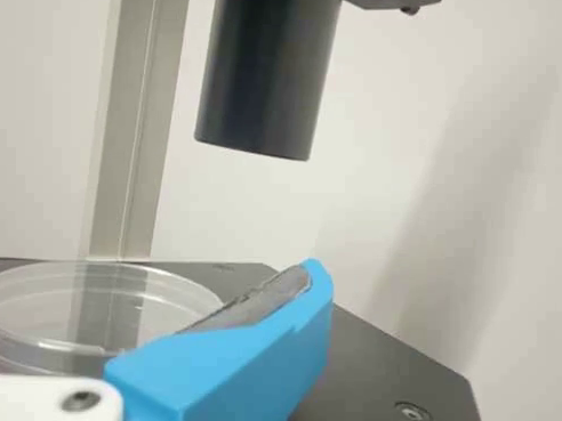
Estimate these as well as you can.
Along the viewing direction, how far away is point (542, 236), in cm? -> The camera is 26.4 cm from point (542, 236).
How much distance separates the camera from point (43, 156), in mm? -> Point (43, 156) sits about 889 mm away.
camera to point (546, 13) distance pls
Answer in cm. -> It's 26.0 cm away.
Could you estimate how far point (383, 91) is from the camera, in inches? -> Approximately 14.1 in.
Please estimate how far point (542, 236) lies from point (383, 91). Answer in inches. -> 5.9 in
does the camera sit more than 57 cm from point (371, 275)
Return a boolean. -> False
